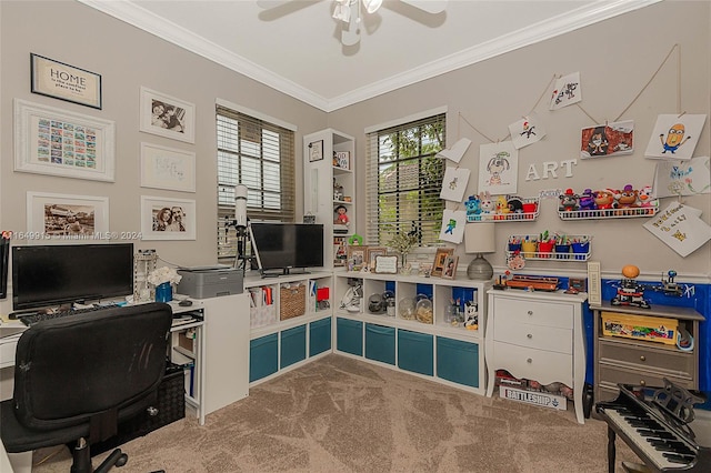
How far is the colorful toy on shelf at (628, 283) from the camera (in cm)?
220.9
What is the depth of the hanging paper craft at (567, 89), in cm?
256.1
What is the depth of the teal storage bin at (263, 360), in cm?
276.7
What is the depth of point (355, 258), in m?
3.46
